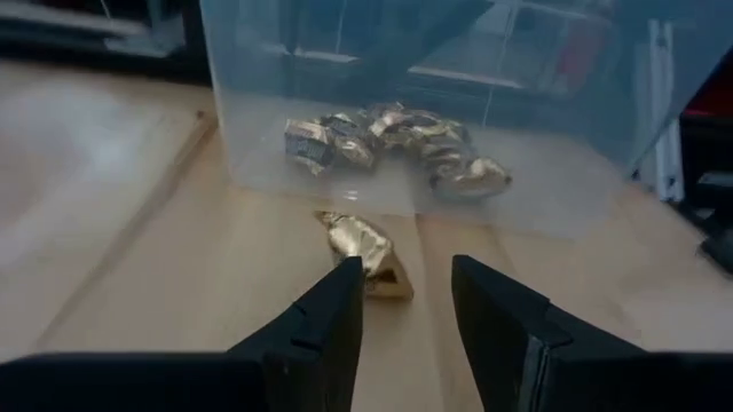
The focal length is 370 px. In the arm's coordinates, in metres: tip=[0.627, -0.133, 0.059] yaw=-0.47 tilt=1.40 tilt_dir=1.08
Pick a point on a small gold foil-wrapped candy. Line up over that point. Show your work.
Small gold foil-wrapped candy: pixel (309, 147)
Where the gripper would land: (380, 364)
Offset right in the image ≈ -0.042 m
Offset up in the image ≈ 0.102 m
Image right, in the arm's axes = (cos(yaw), sin(yaw)) = (cos(-0.47), sin(-0.47)) = (0.892, -0.453)
Image up, in the arm's axes = (-sin(yaw), cos(yaw)) = (0.453, 0.892)
Move = offset right * image right + offset up * image up = -0.042 * (0.892, -0.453) + 0.102 * (0.453, 0.892) = (0.009, 0.110) m
New position = tip + move = (0.627, -0.133) + (0.009, 0.110) = (0.636, -0.023) m
Length of the move = sqrt(0.009^2 + 0.110^2) = 0.110 m
Already lined up (within 0.02 m)? 0.110 >= 0.02, so no
